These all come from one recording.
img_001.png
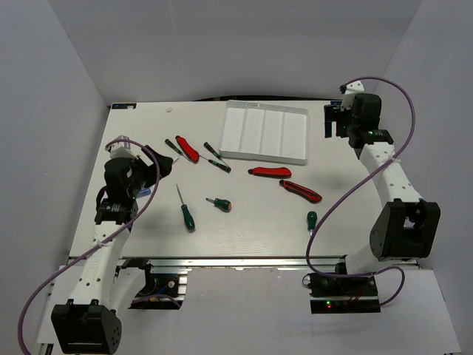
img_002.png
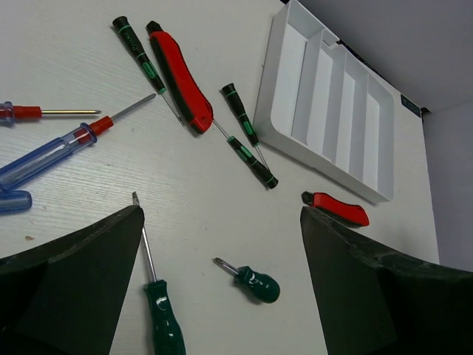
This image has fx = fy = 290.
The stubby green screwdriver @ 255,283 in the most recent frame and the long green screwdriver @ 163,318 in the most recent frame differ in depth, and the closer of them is the long green screwdriver.
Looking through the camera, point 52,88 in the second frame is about 299 millimetres away.
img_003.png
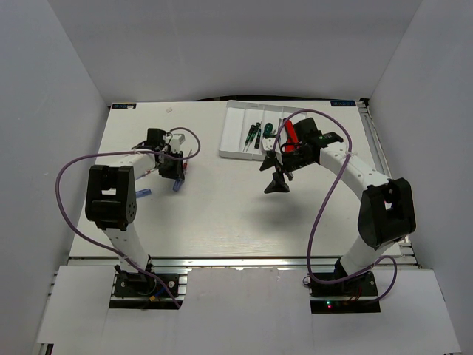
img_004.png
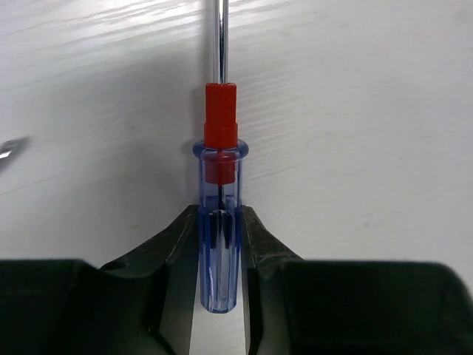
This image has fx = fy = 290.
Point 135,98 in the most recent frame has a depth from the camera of 125 millimetres.
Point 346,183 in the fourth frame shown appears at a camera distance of 167 millimetres.
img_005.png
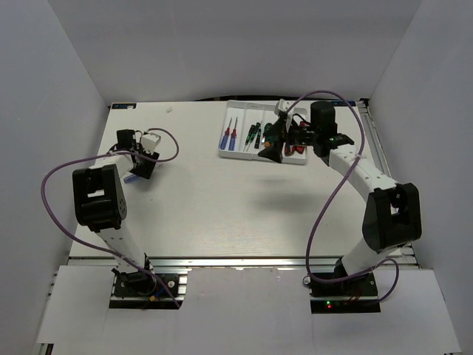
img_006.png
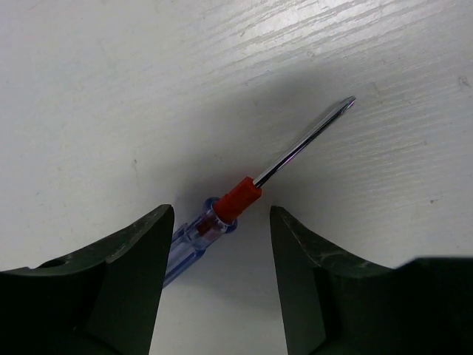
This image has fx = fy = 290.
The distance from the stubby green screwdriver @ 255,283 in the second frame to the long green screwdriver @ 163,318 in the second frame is 122 millimetres.
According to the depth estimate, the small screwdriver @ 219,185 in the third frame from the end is 125 millimetres from the camera.
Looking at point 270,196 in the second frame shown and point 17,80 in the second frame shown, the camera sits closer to point 17,80 in the second frame shown.
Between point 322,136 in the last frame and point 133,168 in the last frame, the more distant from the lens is point 133,168 in the last frame.
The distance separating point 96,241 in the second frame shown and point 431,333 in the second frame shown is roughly 98 millimetres.
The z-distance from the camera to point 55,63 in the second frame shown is 306 millimetres.
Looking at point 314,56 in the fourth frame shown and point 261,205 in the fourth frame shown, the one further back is point 261,205 in the fourth frame shown.
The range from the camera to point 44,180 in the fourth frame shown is 130 millimetres.
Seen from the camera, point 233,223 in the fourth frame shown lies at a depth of 133 millimetres.
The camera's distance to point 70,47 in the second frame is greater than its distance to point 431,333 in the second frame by 261 millimetres.
